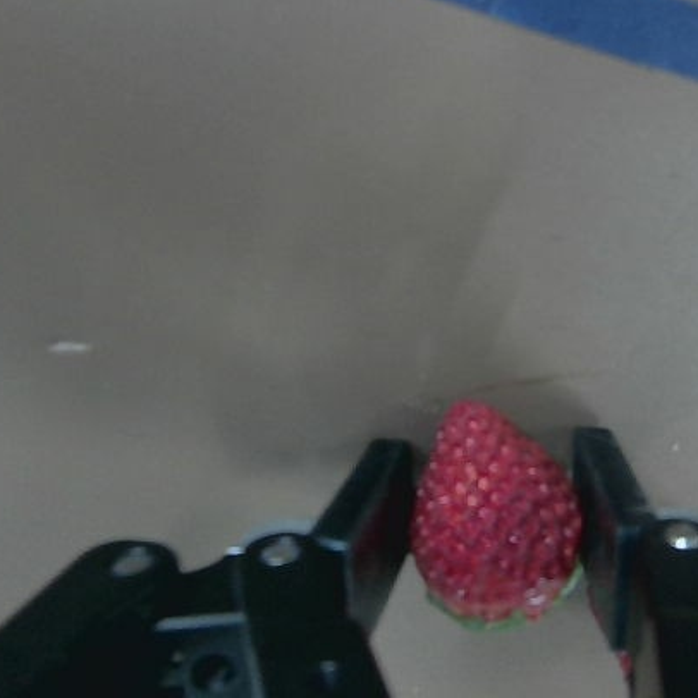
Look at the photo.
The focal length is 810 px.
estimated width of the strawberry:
28 millimetres
